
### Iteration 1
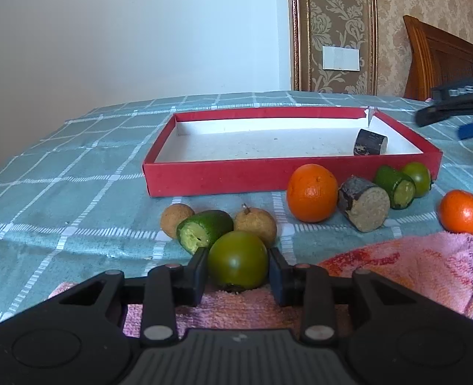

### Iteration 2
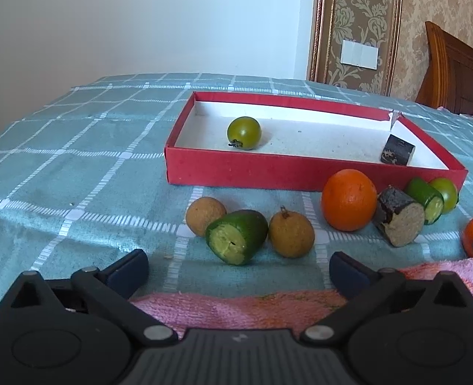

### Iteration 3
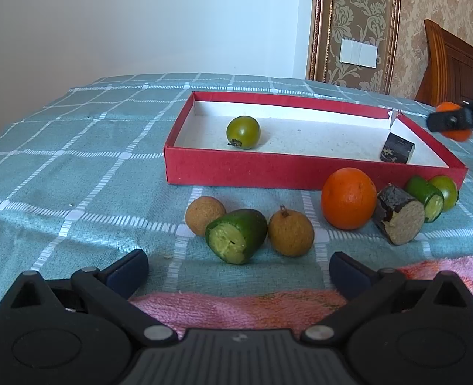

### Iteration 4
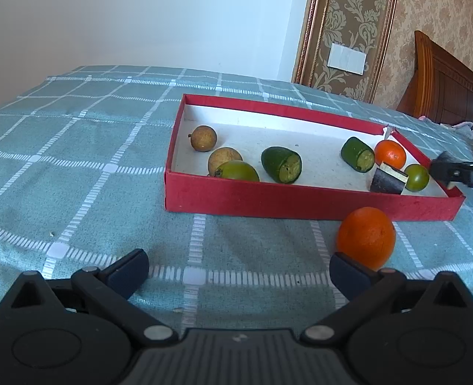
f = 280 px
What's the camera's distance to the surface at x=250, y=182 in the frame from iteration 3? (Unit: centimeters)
That's 22.2 cm.
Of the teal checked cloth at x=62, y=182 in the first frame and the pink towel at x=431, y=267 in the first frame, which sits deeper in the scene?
The teal checked cloth is further.
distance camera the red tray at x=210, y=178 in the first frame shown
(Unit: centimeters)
The red tray at x=210, y=178 in the first frame shown sits about 23.5 cm away.
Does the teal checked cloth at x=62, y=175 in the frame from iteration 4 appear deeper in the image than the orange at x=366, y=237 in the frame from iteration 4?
Yes
